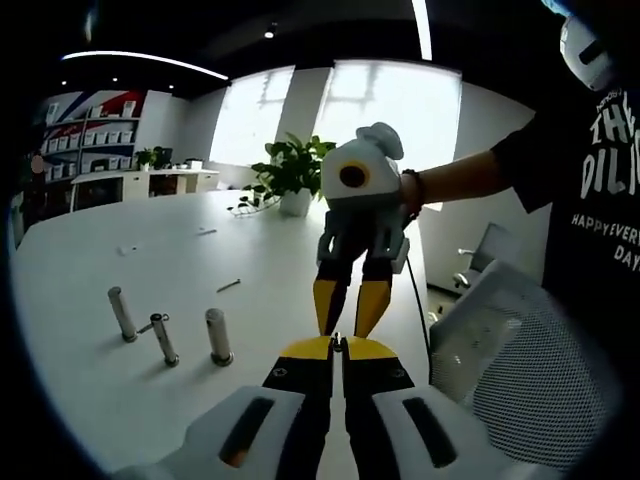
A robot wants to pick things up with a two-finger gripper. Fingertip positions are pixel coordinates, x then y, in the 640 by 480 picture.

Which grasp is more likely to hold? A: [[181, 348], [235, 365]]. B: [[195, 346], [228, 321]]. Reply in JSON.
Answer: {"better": "B", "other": "misses"}

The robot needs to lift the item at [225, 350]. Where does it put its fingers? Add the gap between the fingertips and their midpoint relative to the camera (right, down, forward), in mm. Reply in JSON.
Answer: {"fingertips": [[205, 330], [231, 343]], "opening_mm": 34, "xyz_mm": [-116, 94, 175]}

